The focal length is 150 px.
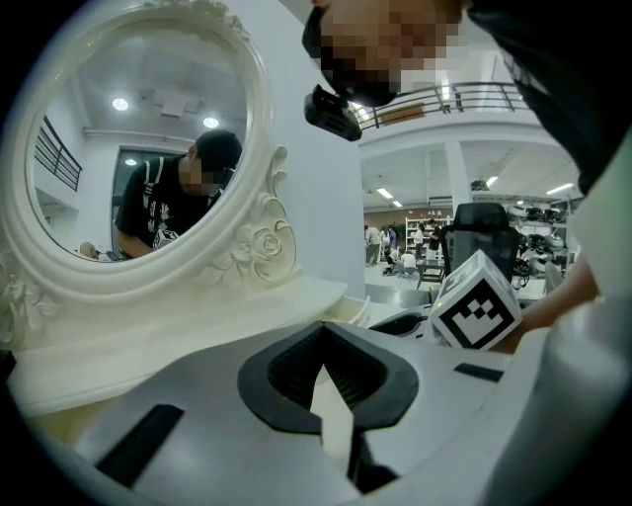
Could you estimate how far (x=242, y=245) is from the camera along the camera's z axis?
255mm

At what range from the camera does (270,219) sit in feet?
0.973

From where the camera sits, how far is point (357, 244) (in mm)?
726

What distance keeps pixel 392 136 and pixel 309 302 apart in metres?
2.892

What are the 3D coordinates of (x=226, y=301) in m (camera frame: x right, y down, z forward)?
(-0.163, 0.089, 0.234)

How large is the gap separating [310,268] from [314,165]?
31.5 cm

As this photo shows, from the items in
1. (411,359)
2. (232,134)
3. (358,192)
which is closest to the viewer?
(411,359)

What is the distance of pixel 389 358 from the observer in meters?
0.055

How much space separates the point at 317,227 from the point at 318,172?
0.180 m

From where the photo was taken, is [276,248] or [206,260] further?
[276,248]

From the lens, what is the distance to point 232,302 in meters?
0.241

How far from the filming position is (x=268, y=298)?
269 millimetres

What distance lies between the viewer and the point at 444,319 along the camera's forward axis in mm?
102

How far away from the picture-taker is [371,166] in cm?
276.0

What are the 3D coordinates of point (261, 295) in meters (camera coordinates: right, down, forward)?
(-0.114, 0.086, 0.281)

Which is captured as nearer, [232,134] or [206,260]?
[206,260]

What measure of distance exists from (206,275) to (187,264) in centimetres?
4.0

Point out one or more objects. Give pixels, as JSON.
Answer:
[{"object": "railed balcony", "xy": [464, 98]}]
